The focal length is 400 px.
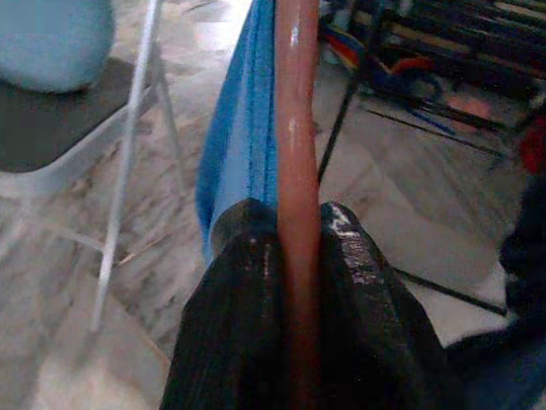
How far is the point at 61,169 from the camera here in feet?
1.80

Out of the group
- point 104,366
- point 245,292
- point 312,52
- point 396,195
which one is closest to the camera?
point 245,292

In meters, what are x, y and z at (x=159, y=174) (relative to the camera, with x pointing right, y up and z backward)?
(-0.312, 0.084, -1.095)

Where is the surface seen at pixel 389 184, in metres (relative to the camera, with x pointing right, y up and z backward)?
(0.345, 0.062, -1.202)

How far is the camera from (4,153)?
0.53 meters

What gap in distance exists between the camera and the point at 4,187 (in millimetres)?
504

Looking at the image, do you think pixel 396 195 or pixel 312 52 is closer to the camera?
pixel 312 52

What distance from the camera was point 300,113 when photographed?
0.08 meters

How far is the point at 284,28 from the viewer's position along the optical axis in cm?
8.3

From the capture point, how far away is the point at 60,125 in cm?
58.5

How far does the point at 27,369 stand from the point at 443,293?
891 millimetres

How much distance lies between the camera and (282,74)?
0.266ft

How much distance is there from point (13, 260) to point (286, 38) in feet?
3.22

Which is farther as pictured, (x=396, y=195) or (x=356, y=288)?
(x=396, y=195)

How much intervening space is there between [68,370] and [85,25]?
60.6 centimetres

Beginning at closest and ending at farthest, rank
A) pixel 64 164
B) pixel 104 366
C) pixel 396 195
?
1. pixel 64 164
2. pixel 104 366
3. pixel 396 195

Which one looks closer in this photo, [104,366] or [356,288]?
[356,288]

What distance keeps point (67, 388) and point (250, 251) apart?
2.686 ft

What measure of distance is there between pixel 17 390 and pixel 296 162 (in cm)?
85.2

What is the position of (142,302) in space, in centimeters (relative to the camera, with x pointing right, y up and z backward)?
(-27.8, -20.9, -84.8)

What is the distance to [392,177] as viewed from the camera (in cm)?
122.4

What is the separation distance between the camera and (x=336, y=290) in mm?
64

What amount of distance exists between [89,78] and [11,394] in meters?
0.57
